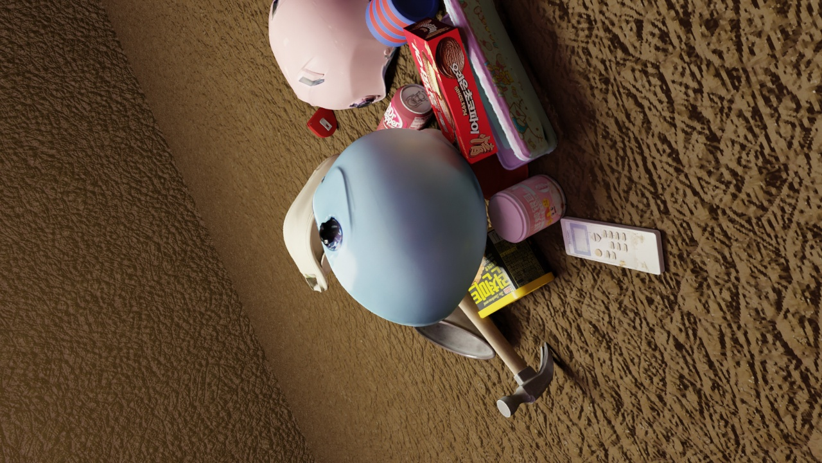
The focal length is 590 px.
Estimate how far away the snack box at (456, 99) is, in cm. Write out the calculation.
Opposite edges: (426, 19), (477, 161)
Real size ≈ 18.6 cm
Size in the image = √((477 - 426)² + (161 - 19)²) = 151 px
Distance from the camera = focal length × real size / size in the image = 590 × 18.6 / 151 = 72.7 cm
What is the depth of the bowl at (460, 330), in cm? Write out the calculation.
Opposite edges: (455, 308), (495, 357)
Real size ≈ 10.3 cm
Size in the image = √((495 - 455)² + (357 - 308)²) = 63 px
Distance from the camera = focal length × real size / size in the image = 590 × 10.3 / 63 = 96.5 cm
